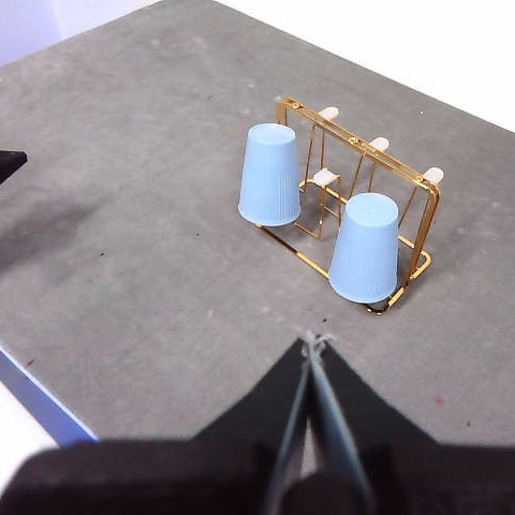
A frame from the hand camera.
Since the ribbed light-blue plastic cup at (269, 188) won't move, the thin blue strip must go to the right in the image to meet it.
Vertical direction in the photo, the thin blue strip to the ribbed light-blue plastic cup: up.
